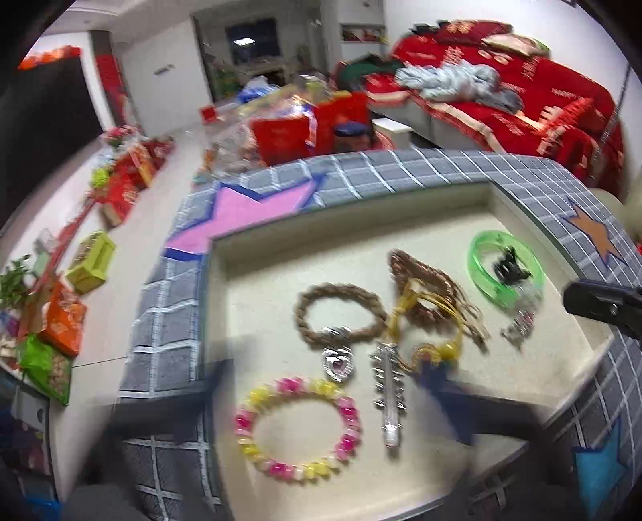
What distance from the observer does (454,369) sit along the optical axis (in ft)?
0.430

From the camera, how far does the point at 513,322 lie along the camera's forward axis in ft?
0.465

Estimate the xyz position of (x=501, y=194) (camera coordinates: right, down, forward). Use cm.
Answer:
(18.8, -8.4, 20.3)

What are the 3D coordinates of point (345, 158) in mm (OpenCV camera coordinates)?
(30, -161, 318)

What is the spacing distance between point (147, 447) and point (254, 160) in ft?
2.277

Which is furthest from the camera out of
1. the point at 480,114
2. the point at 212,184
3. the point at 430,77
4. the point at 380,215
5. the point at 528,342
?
the point at 430,77

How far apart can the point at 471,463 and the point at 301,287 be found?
17.0cm

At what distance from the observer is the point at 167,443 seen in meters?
0.114

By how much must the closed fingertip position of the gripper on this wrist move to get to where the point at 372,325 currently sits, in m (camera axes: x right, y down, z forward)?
(0.031, -0.002, 0.023)

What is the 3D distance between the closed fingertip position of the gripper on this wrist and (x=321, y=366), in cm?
2.6

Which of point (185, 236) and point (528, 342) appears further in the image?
point (185, 236)

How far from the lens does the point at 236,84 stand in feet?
12.853

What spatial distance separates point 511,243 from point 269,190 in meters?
0.274

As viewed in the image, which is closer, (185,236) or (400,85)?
(185,236)

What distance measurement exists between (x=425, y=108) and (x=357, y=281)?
4.973 feet

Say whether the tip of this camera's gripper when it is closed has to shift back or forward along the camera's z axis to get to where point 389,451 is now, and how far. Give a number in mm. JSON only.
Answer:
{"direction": "back", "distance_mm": 23}

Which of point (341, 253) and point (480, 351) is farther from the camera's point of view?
point (341, 253)

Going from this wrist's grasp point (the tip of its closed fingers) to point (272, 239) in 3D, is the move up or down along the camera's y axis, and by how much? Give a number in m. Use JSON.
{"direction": "up", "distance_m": 0.063}

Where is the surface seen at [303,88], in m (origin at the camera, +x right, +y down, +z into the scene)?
(-0.086, -0.782, 0.826)

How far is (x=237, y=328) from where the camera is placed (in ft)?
0.556

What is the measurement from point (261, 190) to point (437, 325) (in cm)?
25.0

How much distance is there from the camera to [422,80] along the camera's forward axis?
3.554 ft

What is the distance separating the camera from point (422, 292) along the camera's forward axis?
5.83 inches

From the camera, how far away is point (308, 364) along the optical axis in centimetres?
14.7

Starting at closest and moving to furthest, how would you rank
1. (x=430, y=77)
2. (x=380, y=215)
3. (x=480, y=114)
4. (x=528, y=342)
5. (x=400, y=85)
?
1. (x=528, y=342)
2. (x=380, y=215)
3. (x=480, y=114)
4. (x=430, y=77)
5. (x=400, y=85)

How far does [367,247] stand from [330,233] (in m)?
0.034

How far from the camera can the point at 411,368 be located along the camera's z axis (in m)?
0.133
